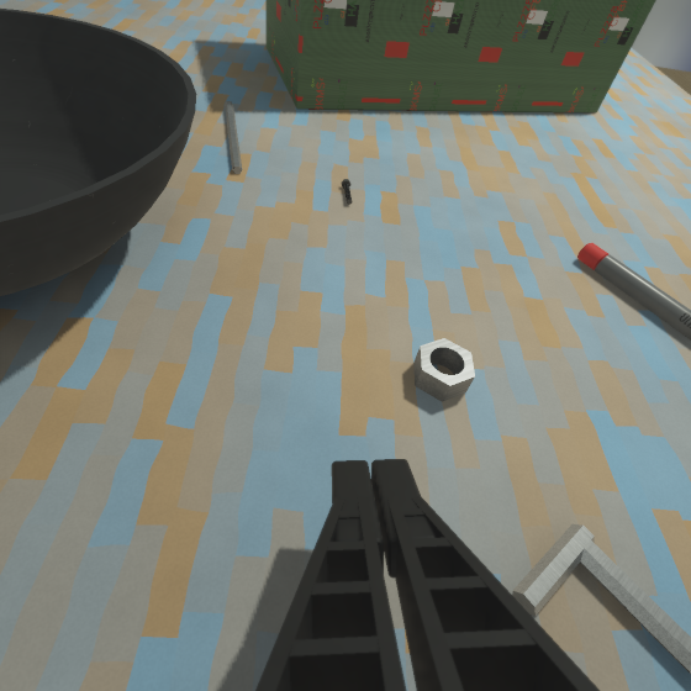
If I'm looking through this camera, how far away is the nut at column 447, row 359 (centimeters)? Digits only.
17
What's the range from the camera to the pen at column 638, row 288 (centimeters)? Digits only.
21
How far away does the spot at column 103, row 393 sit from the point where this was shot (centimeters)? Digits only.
15
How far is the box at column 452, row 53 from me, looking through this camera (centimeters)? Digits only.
31
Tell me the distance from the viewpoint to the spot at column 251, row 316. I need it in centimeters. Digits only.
18
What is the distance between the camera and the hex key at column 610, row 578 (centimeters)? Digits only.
12
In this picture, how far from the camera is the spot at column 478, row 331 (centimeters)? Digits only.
19
